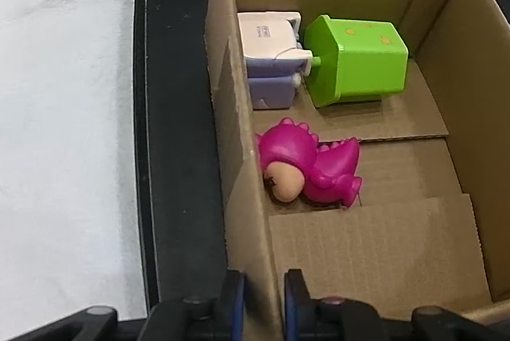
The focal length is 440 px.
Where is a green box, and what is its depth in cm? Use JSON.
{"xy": [364, 56], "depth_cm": 24.4}
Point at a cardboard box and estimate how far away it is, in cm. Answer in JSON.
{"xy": [469, 217], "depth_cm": 25.5}
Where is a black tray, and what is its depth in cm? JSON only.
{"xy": [176, 147], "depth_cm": 26.1}
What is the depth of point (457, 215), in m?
0.254
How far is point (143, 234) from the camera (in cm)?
21.0
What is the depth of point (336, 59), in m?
0.242
